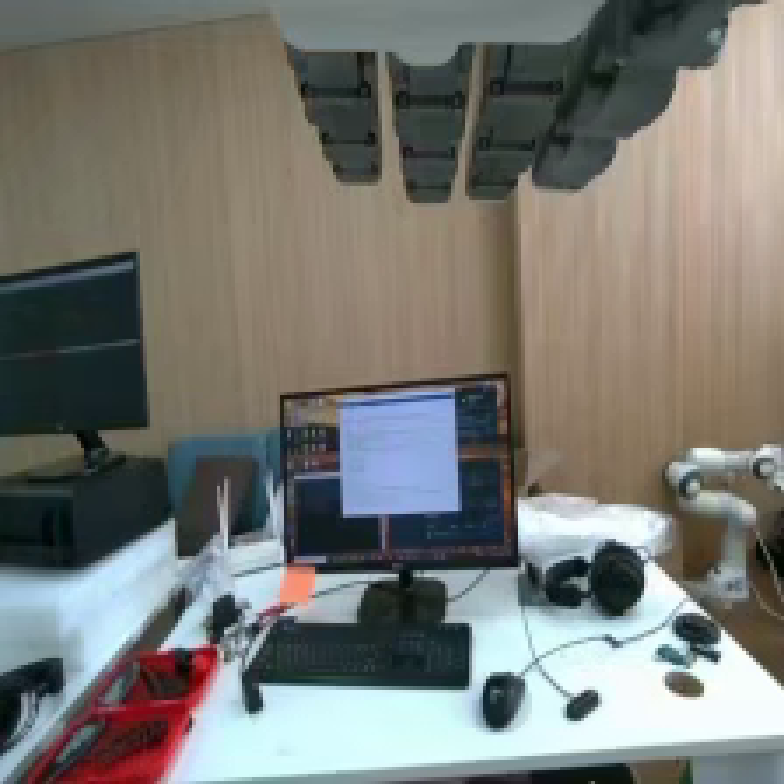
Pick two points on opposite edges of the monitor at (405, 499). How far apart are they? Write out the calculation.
Physical size ≈ 52.0 cm
Edges: (286, 505), (514, 494)
Size in pixels = √((514 - 286)² + (505 - 494)²) = 228 px
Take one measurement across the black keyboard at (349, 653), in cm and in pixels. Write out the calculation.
Physical size ≈ 42.4 cm
Edges: (261, 652), (470, 656)
Size in pixels = √((470 - 261)² + (656 - 652)²) = 209 px
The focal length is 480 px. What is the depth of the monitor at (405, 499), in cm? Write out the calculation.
Depth = focal length · physical size / size in pixels = 480 · 52.0 / 228 = 109.5 cm
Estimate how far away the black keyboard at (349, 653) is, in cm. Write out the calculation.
Depth = focal length · physical size / size in pixels = 480 · 42.4 / 209 = 97.4 cm
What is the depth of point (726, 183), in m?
2.40
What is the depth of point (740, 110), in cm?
237.4
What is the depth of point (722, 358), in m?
2.48
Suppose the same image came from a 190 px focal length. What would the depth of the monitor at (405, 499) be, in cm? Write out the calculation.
Depth = focal length · physical size / size in pixels = 190 · 52.0 / 228 = 43.3 cm
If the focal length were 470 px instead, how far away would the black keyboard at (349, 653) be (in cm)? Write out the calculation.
Depth = focal length · physical size / size in pixels = 470 · 42.4 / 209 = 95.3 cm
